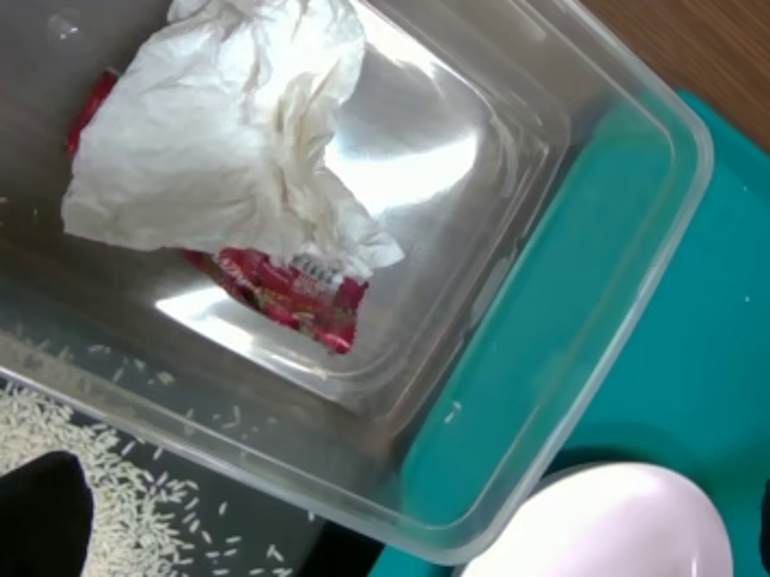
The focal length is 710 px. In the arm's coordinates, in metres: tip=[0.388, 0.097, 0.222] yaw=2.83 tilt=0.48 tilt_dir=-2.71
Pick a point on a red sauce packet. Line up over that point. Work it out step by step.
Red sauce packet: pixel (300, 293)
Where the gripper would land: (256, 268)
Gap right in the image ≈ 0.017 m
Gap up in the image ≈ -0.011 m
Image right, in the arm's axes = (cos(yaw), sin(yaw)) = (cos(2.83), sin(2.83)) = (-0.952, 0.307)
Image up, in the arm's axes = (-sin(yaw), cos(yaw)) = (-0.307, -0.952)
Move = gap right * image right + gap up * image up = 0.017 * (-0.952, 0.307) + (-0.011) * (-0.307, -0.952) = (-0.013, 0.016) m
New position = tip + move = (0.388, 0.097) + (-0.013, 0.016) = (0.375, 0.113) m
Length of the move = sqrt((-0.013)^2 + 0.016^2) = 0.021 m
Lined up before the move (within 0.02 m)? 0.021 >= 0.02, so no
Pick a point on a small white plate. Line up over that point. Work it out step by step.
Small white plate: pixel (608, 558)
Where the gripper would land: (256, 268)
Gap right in the image ≈ 0.197 m
Gap up in the image ≈ -0.187 m
Image right, in the arm's axes = (cos(yaw), sin(yaw)) = (cos(2.83), sin(2.83)) = (-0.952, 0.307)
Image up, in the arm's axes = (-sin(yaw), cos(yaw)) = (-0.307, -0.952)
Move = gap right * image right + gap up * image up = 0.197 * (-0.952, 0.307) + (-0.187) * (-0.307, -0.952) = (-0.130, 0.239) m
New position = tip + move = (0.388, 0.097) + (-0.130, 0.239) = (0.258, 0.336) m
Length of the move = sqrt((-0.130)^2 + 0.239^2) = 0.272 m
Lined up before the move (within 0.02 m)? 0.272 >= 0.02, so no
